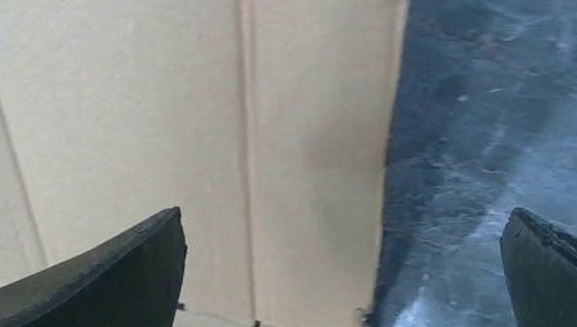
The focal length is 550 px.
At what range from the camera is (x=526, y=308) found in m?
0.124

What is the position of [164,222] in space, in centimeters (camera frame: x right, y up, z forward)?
(-2.9, -1.4, 13.7)

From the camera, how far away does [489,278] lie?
0.183m

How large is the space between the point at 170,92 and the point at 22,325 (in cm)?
11.4

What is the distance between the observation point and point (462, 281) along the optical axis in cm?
18.8

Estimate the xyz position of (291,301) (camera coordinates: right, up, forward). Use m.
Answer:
(0.002, -0.054, 0.218)

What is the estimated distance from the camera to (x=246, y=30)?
0.166 metres

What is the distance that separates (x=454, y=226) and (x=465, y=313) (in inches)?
1.19

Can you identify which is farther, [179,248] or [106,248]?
[179,248]

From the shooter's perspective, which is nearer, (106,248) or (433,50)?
(106,248)

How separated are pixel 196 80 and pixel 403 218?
0.296ft

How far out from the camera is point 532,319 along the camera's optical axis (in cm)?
12.0

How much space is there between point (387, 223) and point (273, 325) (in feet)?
0.211

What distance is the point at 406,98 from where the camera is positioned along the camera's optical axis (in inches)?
8.41

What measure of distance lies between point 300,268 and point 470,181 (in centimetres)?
7.1

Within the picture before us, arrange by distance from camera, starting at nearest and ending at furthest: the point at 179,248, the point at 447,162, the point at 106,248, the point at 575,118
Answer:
the point at 106,248
the point at 179,248
the point at 575,118
the point at 447,162

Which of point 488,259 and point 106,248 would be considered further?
point 488,259

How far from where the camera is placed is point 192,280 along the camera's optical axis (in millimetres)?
227

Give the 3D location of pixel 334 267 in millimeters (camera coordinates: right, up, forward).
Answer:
(17, -38, 204)

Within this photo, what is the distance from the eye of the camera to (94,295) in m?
0.100

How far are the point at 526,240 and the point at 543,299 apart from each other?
0.015 meters

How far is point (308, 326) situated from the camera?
8.64 inches

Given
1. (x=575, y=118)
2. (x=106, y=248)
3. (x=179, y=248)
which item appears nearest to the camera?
(x=106, y=248)
